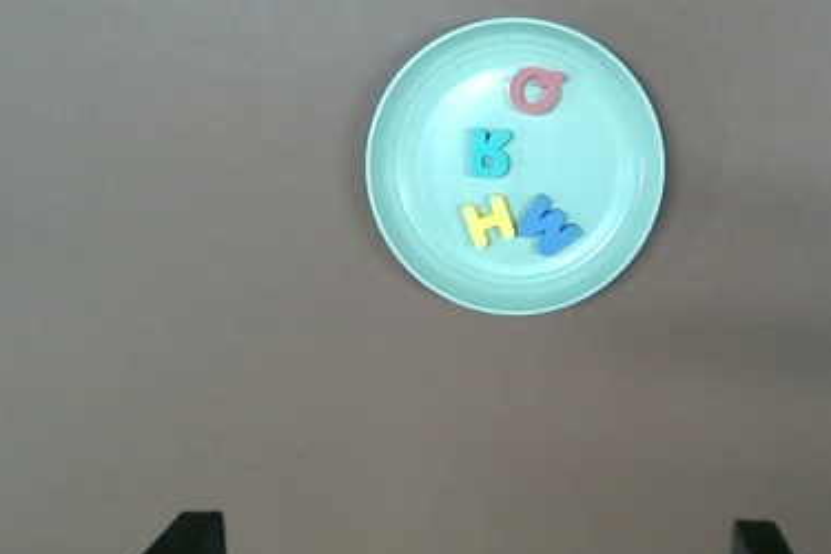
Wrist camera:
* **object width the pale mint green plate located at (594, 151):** 20 centimeters.
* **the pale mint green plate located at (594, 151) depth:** 59 centimeters.
